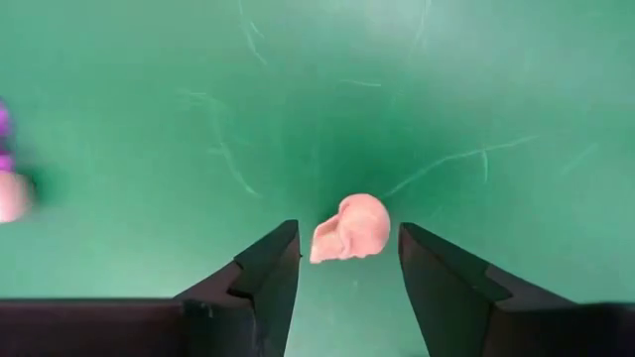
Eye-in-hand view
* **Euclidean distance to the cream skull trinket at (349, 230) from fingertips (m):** 0.004
